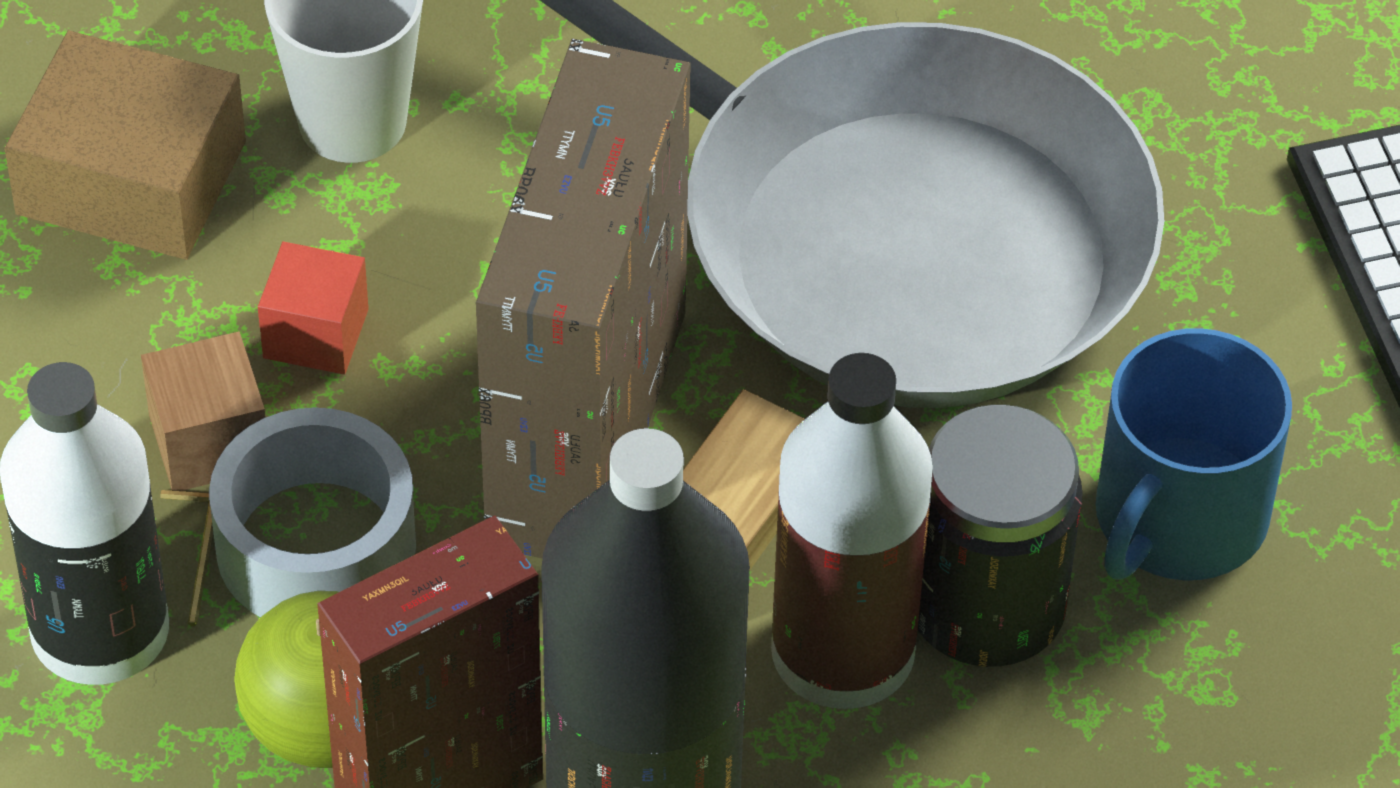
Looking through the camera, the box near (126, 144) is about 228 cm away.
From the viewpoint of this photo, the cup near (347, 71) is 228 cm away.
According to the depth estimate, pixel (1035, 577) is 211 cm from the camera.
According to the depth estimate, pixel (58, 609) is 211 cm from the camera.
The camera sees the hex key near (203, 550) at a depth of 220 cm.
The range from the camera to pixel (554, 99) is 212 cm.
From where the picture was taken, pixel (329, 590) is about 215 cm away.
